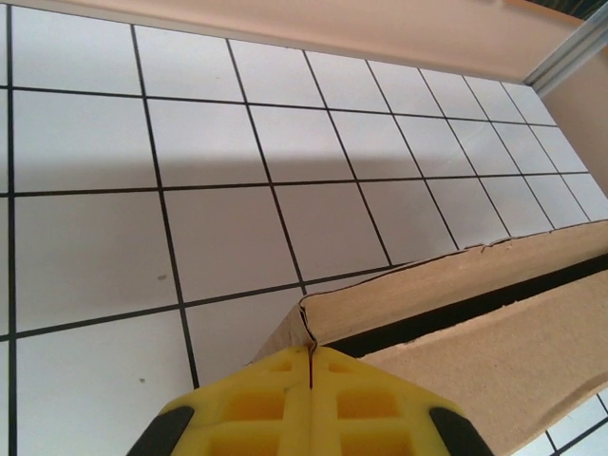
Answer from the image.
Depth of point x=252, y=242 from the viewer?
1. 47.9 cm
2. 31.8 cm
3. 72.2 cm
2
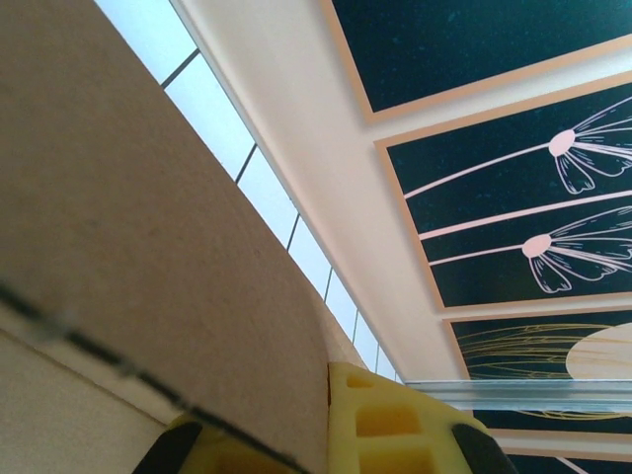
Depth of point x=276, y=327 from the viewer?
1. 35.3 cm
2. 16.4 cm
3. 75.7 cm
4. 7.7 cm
4
